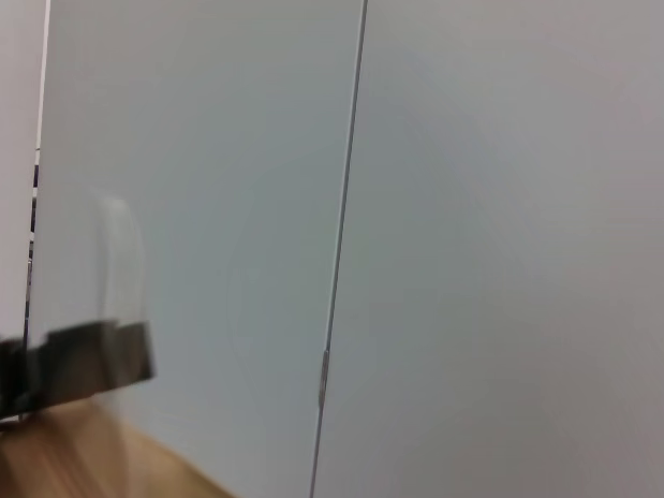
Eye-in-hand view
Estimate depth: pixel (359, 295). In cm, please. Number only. 53.3
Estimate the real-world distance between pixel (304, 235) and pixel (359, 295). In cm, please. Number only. 7.3
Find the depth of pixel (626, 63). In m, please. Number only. 0.427
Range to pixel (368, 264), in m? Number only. 0.530
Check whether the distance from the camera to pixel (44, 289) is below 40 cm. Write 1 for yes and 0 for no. 0
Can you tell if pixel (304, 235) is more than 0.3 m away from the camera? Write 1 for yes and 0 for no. 1
